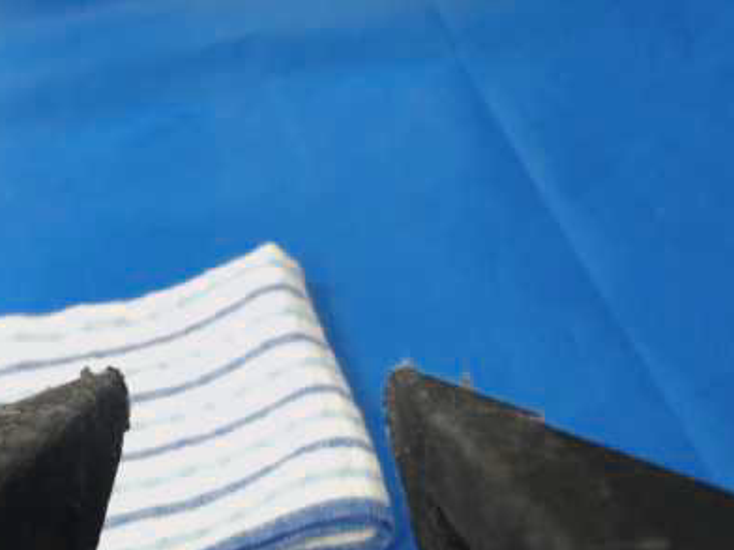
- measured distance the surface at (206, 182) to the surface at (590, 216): 16.7 cm.
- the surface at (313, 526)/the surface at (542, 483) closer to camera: The surface at (542, 483).
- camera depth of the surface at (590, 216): 51.6 cm.
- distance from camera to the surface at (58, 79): 60.9 cm.
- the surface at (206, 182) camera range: 54.5 cm.
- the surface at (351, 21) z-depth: 63.4 cm.
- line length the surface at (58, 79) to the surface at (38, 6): 7.5 cm.
